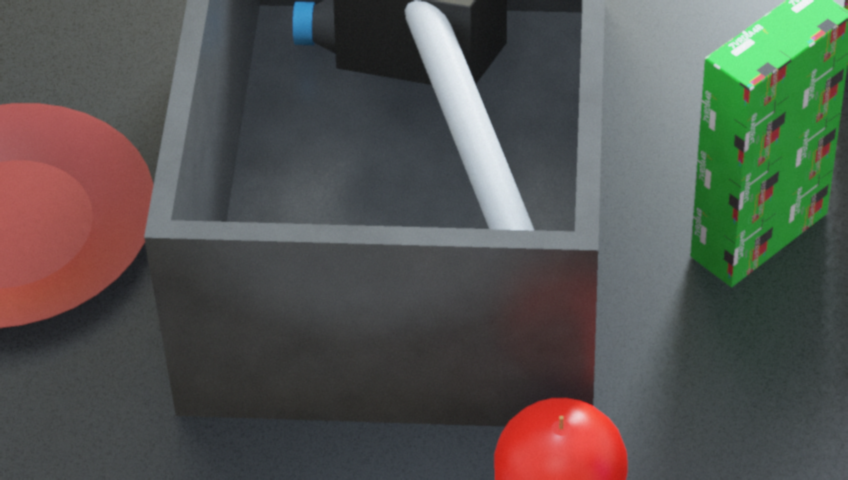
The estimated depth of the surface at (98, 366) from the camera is 5.2 feet.
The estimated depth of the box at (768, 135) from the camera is 5.0 feet.
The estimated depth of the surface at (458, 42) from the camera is 5.3 feet.
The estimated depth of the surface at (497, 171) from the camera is 5.1 feet.
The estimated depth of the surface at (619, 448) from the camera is 4.8 feet.
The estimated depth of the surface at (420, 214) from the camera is 5.5 feet.
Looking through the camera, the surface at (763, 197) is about 5.2 feet away.
